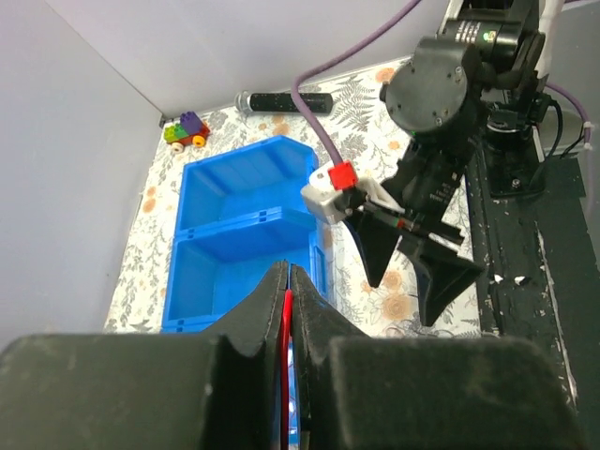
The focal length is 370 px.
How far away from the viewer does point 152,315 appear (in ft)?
2.354

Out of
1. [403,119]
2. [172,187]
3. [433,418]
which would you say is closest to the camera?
[433,418]

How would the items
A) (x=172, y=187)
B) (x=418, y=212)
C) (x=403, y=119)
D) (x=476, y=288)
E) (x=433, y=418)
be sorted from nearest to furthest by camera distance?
(x=433, y=418) < (x=403, y=119) < (x=418, y=212) < (x=476, y=288) < (x=172, y=187)

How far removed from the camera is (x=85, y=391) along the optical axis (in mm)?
31

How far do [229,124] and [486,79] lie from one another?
664 millimetres

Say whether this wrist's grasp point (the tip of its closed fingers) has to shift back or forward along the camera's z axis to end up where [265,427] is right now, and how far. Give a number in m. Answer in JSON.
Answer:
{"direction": "back", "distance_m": 0.085}

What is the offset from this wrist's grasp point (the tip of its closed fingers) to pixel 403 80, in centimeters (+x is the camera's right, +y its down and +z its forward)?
(8.2, -12.6, 11.7)

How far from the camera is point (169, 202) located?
0.836 meters

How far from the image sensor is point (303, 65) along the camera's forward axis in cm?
81.7

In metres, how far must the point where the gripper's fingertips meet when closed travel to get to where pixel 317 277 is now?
0.407

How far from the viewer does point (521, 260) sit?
499mm

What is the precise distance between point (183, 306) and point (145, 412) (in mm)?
595

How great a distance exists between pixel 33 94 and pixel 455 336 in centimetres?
84.2

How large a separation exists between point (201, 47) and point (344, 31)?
0.311 meters

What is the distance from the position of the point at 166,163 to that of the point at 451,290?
0.756 meters

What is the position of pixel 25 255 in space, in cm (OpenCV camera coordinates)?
(-48.0, 4.9, 65.3)

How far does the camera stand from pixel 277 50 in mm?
787

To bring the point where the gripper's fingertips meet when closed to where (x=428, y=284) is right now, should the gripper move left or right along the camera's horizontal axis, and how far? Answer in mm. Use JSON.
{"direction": "right", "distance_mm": 121}

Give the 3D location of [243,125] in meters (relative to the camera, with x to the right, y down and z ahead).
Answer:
(-0.113, -0.238, 0.846)

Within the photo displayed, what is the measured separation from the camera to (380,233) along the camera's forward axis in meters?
0.403

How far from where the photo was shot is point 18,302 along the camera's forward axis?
2.081 feet

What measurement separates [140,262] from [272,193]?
33.1cm

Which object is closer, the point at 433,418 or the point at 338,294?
the point at 433,418

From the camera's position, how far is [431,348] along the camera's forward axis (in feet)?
0.109

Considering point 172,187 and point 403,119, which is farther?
point 172,187

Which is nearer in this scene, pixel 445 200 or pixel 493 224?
pixel 445 200

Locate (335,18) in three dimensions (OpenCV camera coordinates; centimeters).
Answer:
(8.3, -41.0, 71.2)
